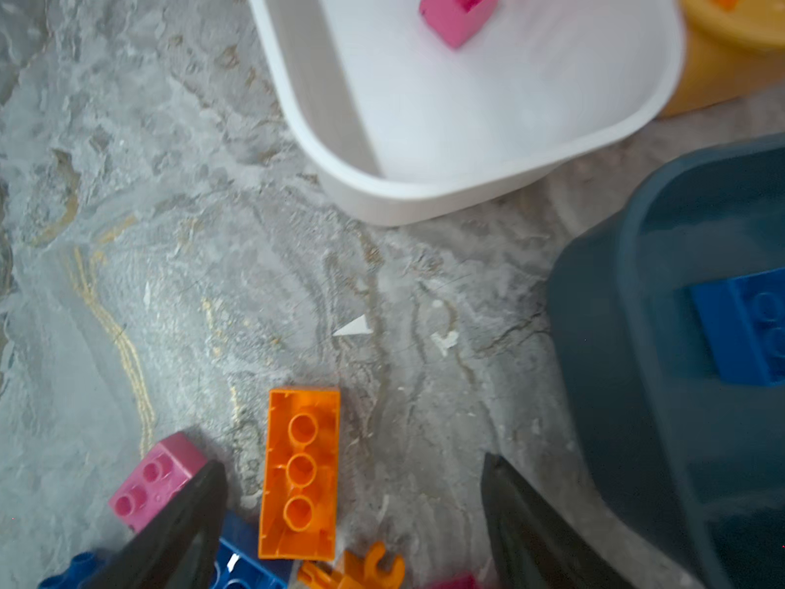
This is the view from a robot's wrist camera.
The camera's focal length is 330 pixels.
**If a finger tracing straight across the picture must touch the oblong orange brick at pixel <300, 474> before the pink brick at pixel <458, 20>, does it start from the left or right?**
left

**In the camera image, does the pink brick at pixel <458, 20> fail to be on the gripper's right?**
no

